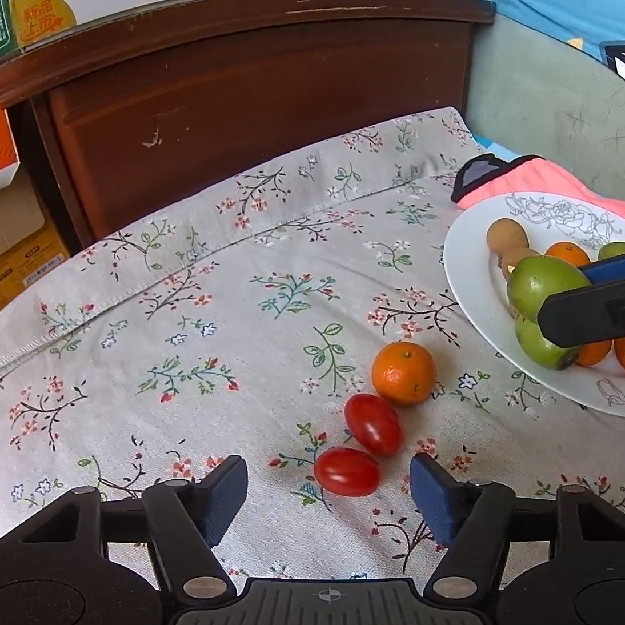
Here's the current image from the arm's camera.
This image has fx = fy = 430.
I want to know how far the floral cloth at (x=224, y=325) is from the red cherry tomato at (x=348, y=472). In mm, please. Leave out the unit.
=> 119
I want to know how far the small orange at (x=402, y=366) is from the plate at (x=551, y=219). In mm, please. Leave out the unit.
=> 201
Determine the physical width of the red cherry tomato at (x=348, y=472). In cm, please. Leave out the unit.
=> 2.7
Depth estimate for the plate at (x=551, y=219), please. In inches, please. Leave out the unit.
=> 11.2
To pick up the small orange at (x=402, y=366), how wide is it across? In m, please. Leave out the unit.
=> 0.030
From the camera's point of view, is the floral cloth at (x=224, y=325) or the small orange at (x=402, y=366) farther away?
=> floral cloth
